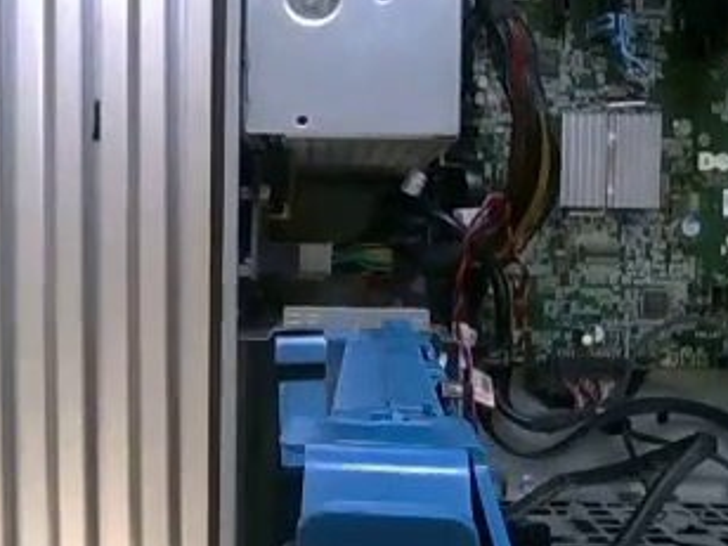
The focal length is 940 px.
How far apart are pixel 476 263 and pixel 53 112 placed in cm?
20.9

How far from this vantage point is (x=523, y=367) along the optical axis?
1.392 ft

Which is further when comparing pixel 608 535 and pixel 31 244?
pixel 31 244

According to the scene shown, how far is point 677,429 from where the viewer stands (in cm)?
44.2

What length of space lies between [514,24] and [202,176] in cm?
16.0

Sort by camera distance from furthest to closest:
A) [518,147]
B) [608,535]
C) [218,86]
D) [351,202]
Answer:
[351,202], [608,535], [518,147], [218,86]

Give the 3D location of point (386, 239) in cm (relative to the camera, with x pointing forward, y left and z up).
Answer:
(37.9, -0.9, 1.3)

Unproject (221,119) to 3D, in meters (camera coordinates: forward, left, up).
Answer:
(0.265, 0.041, 0.044)

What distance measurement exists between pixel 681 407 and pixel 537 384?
0.224ft

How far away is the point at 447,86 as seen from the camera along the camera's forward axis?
0.27 m

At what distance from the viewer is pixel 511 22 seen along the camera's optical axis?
351mm

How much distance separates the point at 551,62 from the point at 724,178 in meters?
0.09

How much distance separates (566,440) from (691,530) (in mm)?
66

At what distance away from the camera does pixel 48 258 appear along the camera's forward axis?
0.43 metres

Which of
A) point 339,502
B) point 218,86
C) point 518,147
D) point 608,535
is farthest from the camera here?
point 608,535

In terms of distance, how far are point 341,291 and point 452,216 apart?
66 mm

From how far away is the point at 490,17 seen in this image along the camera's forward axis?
35.2 centimetres

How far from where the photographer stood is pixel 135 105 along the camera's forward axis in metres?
0.43

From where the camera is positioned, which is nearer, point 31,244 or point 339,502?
point 339,502

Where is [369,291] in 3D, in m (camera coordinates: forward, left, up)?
(0.360, -0.002, -0.007)

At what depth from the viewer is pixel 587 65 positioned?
42.1cm

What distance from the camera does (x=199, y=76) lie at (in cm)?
43.1
